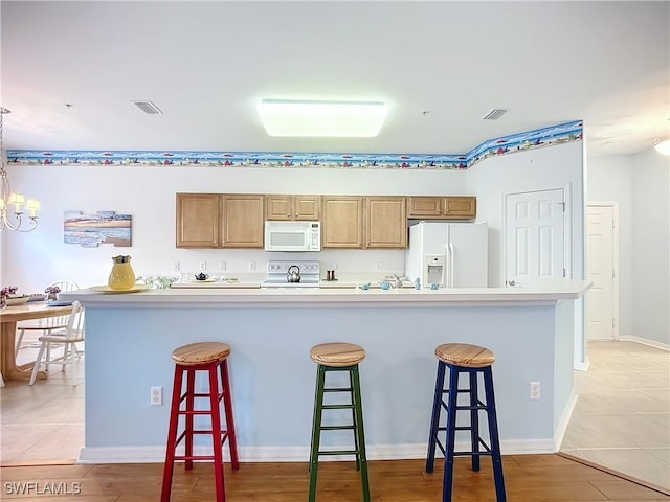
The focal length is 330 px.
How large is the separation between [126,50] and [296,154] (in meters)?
2.60

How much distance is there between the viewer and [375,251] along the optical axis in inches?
187

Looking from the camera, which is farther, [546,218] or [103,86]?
[546,218]

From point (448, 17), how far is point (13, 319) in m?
4.07

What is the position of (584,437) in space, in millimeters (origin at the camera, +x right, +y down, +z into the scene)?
(1728, 1293, 2275)

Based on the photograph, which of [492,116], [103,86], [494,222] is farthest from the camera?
[494,222]

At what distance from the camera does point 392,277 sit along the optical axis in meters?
4.64

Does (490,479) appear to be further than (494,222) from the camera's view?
No

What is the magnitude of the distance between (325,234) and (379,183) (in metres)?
1.13

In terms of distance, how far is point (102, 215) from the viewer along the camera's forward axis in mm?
4562

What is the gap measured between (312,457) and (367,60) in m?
2.49

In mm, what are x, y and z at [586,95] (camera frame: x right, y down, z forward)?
(2239, -1382, 2924)

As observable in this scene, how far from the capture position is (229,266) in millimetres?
4664

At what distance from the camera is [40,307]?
3.08 m

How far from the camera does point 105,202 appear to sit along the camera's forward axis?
181 inches

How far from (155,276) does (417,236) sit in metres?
3.58

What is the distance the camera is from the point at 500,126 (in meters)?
3.62

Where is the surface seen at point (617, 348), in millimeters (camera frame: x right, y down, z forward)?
(3757, 1304, 4379)

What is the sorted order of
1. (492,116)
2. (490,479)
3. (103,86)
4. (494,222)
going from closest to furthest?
(490,479), (103,86), (492,116), (494,222)

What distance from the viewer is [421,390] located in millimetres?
2025

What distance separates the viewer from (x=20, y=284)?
453 centimetres

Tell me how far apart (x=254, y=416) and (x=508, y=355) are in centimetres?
161

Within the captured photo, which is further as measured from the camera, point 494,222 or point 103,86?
point 494,222
